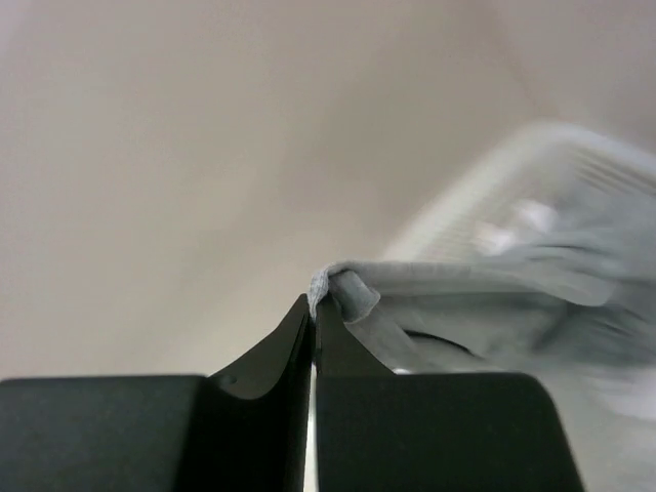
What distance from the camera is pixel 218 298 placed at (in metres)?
0.48

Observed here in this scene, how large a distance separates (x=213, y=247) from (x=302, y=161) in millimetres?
139

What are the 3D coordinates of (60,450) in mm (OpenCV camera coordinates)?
(-21, 15, 30)

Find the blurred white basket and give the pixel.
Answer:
(554,169)

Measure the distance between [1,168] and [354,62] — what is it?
334 millimetres

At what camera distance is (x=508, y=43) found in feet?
1.27

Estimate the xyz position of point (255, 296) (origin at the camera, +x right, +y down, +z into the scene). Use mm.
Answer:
(-90, 57, 491)

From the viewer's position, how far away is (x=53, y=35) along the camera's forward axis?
31.5cm

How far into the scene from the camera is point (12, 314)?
0.44m

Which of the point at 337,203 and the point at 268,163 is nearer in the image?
the point at 268,163

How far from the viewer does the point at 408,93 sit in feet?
1.30

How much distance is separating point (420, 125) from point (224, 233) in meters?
0.24

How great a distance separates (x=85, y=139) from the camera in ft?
1.19

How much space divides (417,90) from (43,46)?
1.068 feet

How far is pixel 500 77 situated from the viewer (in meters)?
0.41

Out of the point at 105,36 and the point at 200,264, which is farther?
the point at 200,264

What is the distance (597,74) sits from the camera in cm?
33.9

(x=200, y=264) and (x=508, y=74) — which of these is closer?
(x=508, y=74)
